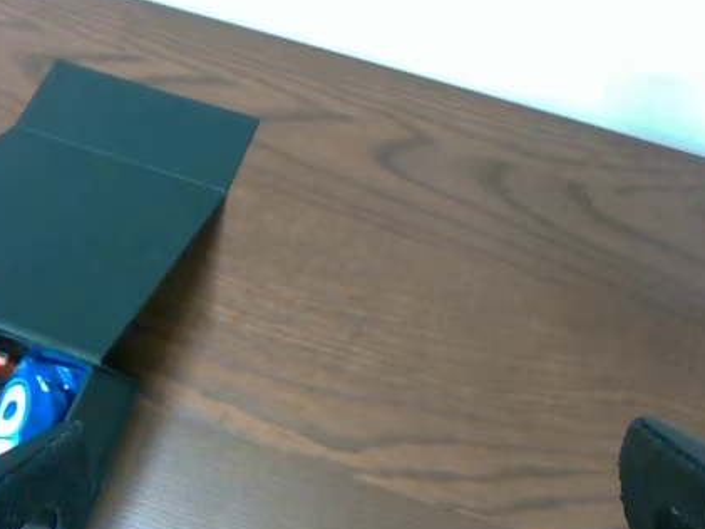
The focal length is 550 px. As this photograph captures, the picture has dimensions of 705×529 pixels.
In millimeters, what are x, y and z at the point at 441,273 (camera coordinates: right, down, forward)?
(72, 7, 442)

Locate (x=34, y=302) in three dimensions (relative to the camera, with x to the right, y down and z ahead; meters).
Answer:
(-0.205, 0.024, 0.347)

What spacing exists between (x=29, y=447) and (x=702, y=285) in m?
0.499

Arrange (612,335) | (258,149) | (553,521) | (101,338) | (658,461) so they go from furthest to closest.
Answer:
(258,149)
(612,335)
(553,521)
(101,338)
(658,461)

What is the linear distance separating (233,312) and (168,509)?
0.146 m

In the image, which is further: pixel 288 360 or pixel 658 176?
pixel 658 176

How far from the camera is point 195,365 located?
40.9 centimetres

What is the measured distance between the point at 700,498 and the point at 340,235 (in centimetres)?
38.5

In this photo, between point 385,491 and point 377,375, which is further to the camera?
point 377,375

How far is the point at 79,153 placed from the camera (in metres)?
0.458

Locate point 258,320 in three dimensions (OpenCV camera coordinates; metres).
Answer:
(-0.073, 0.043, 0.422)

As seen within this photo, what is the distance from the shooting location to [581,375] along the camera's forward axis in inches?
16.47

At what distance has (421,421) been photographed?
0.402 meters

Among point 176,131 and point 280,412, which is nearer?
point 280,412

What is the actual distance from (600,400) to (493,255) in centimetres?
13.8

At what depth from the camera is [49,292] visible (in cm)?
35.5

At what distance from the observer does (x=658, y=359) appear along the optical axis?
425mm

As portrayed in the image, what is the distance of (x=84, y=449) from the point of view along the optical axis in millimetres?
95

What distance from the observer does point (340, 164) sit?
47.2 cm

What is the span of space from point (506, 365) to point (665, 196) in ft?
0.705

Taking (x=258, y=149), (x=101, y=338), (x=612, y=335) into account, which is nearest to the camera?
(x=101, y=338)

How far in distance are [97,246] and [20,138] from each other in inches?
6.09

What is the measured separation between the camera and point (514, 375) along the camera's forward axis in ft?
1.365
